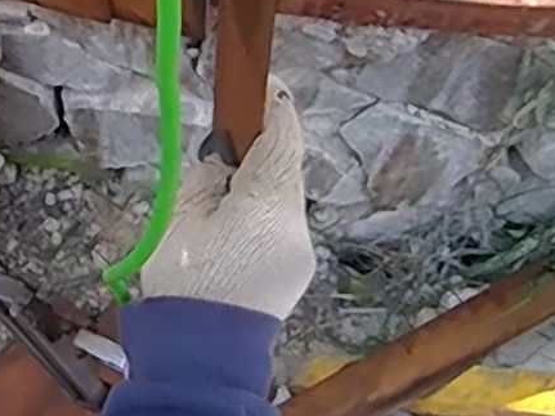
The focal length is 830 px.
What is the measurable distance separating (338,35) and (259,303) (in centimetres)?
28.8

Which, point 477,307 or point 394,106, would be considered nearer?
point 394,106

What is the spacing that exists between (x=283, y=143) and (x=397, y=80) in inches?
11.87

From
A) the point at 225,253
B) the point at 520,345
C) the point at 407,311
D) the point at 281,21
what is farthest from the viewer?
the point at 407,311

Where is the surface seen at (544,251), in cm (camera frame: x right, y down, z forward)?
(26.9, 4.6, 88.1)

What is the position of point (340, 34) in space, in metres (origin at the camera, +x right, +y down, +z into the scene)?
(0.046, -0.131, 0.645)

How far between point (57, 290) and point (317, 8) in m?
0.41

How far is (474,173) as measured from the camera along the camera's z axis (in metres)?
0.82

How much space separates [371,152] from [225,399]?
0.42 m

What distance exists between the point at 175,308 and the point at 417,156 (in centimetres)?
42.4

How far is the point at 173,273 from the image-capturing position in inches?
16.49

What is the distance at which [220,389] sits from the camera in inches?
15.87

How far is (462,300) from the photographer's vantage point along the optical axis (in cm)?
85.2

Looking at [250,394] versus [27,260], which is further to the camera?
[27,260]

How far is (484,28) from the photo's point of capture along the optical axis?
62.4cm

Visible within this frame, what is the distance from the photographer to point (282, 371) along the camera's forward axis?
84.4cm

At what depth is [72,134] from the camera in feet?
2.76

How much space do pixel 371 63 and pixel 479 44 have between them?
8.1 cm

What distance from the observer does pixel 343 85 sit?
0.71 meters

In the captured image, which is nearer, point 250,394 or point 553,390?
point 250,394

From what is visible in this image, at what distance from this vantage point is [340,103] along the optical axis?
0.74 meters

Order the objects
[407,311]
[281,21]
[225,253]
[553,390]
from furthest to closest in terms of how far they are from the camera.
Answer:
[407,311] → [553,390] → [281,21] → [225,253]

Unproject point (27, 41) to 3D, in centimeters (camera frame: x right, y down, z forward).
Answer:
(-21.9, -14.5, 71.7)
